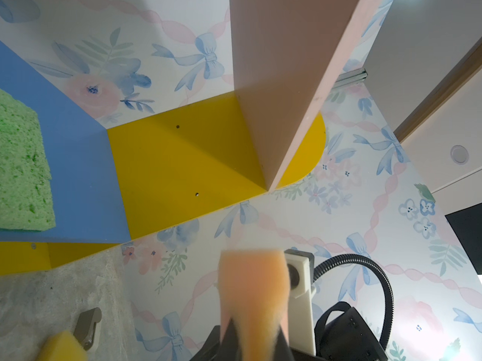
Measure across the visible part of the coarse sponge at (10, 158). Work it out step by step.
True size ≈ 11.3 cm
Edges: (8, 229), (13, 98)
Size in the image = √((13 − 8)² + (229 − 98)²) = 131 px
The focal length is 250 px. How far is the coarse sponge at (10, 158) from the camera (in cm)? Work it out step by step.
Distance = focal length × true size ÷ size in the image = 250 × 11.3 ÷ 131 = 21.6 cm
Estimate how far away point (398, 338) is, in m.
0.690
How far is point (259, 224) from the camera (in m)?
0.794
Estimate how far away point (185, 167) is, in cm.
46.2
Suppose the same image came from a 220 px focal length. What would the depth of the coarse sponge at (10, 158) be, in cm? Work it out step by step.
Distance = focal length × true size ÷ size in the image = 220 × 11.3 ÷ 131 = 19.0 cm
